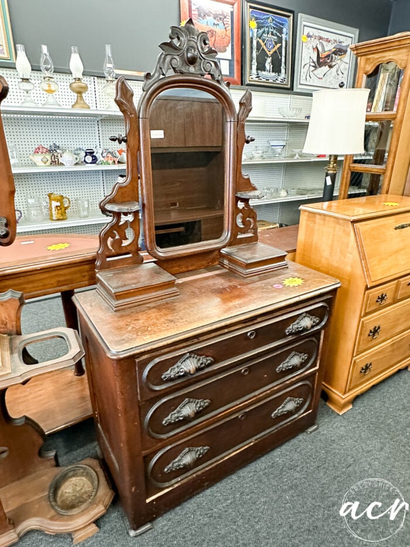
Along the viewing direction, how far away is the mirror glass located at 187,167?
About 166.2 cm
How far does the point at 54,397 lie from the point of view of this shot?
About 198.4 cm
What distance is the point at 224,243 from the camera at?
About 182.0 cm
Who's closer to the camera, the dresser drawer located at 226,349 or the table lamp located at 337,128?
The dresser drawer
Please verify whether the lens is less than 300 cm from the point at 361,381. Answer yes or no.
Yes
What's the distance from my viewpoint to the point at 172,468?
About 150.1 cm
